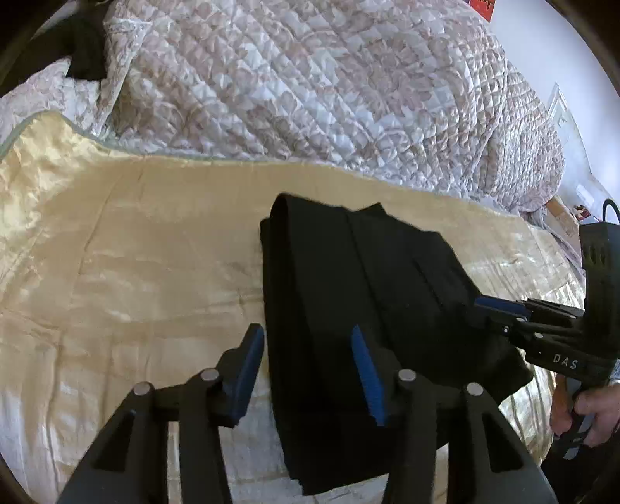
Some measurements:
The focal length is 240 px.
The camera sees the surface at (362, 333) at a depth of 4.1 inches.
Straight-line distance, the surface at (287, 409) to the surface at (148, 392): 2.9 inches.
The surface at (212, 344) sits 5.4 inches from the camera.
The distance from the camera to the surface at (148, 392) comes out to 2.4 inches.
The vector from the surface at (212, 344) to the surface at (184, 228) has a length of 4.2 inches.
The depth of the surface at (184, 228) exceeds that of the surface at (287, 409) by 3.1 inches.
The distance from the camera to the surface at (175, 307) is 5.6 inches.
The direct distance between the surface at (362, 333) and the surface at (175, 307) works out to 4.8 inches.
